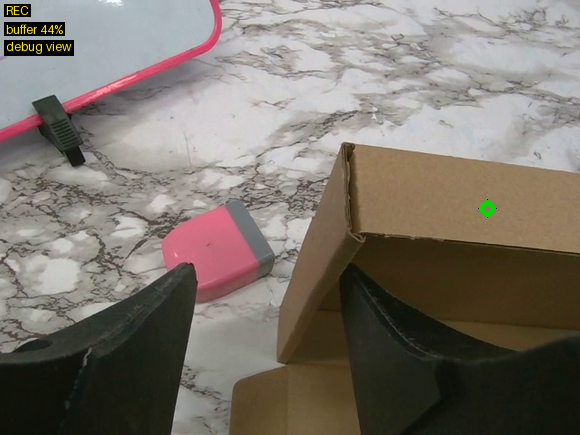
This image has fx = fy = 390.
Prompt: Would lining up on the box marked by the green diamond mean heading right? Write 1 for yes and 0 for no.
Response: 1

